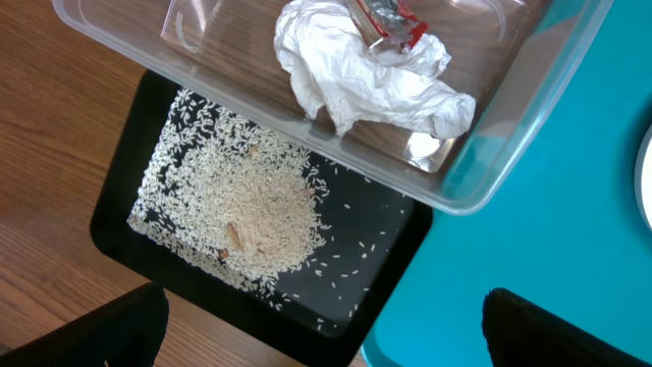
[INFO] Own-frame vertical end effector shift toward the black tray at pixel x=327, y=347: Down.
[INFO] axial distance tip to the black tray: 0.15 metres.
